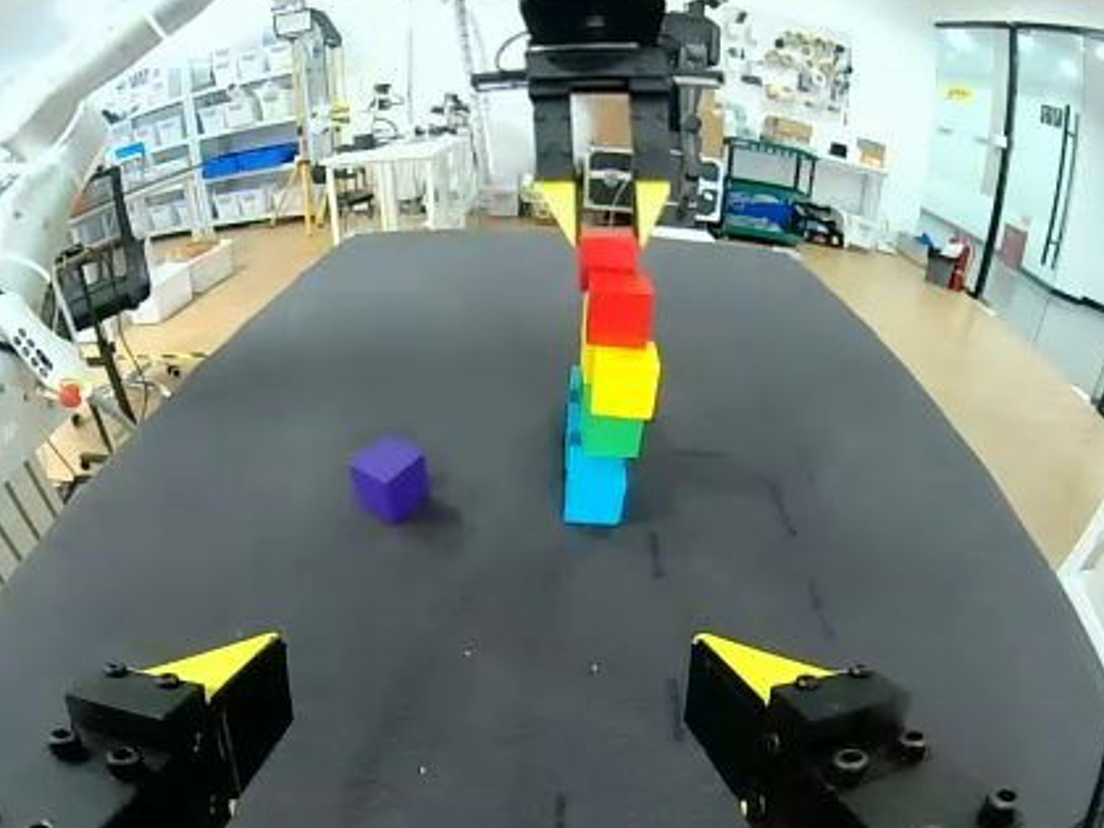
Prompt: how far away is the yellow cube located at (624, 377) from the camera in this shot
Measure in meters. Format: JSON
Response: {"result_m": 0.257}

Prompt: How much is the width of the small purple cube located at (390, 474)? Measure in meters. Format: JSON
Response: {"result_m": 0.039}

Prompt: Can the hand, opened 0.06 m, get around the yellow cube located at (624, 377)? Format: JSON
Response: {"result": true}

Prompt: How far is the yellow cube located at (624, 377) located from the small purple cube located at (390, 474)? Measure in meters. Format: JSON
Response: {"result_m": 0.127}

